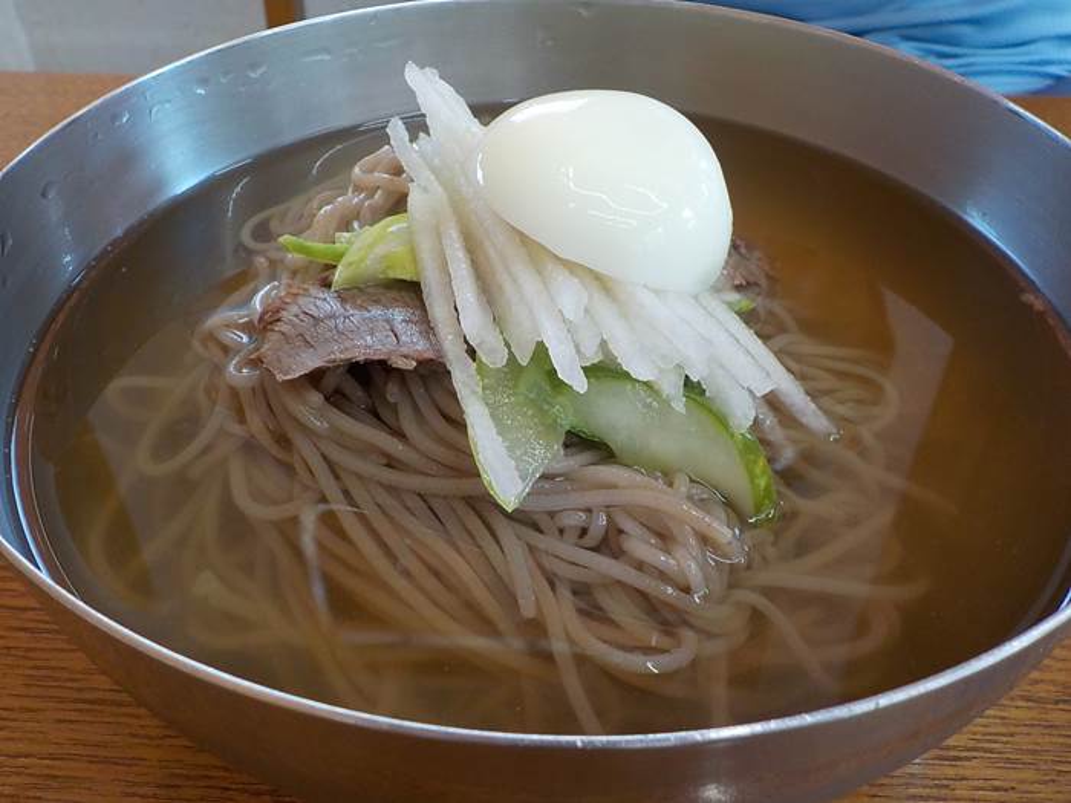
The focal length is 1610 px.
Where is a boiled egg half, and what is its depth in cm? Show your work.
Location: (611, 185)
Opposite edges: (488, 130), (727, 240)
Span in pixels = √((727 − 488)² + (240 − 130)²) = 263 px
True span ≈ 5.5 cm
Depth = focal length × true span / span in pixels = 1610 × 5.5 / 263 = 33.7 cm
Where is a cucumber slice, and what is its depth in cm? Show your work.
Location: (673, 439)
Opposite edges: (569, 392), (776, 496)
Span in pixels = √((776 − 569)² + (496 − 392)²) = 232 px
True span ≈ 4.9 cm
Depth = focal length × true span / span in pixels = 1610 × 4.9 / 232 = 34.0 cm
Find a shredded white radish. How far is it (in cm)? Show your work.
Location: (455, 346)
Opposite edges: (412, 187), (510, 505)
Span in pixels = √((510 − 412)² + (505 − 187)²) = 333 px
True span ≈ 6.9 cm
Depth = focal length × true span / span in pixels = 1610 × 6.9 / 333 = 33.4 cm
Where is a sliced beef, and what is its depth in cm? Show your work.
Location: (345, 329)
Opposite edges: (262, 332), (430, 325)
Span in pixels = √((430 − 262)² + (332 − 325)²) = 168 px
True span ≈ 3.6 cm
Depth = focal length × true span / span in pixels = 1610 × 3.6 / 168 = 34.5 cm
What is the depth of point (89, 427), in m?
0.355
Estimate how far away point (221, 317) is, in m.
0.385
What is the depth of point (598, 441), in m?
0.346
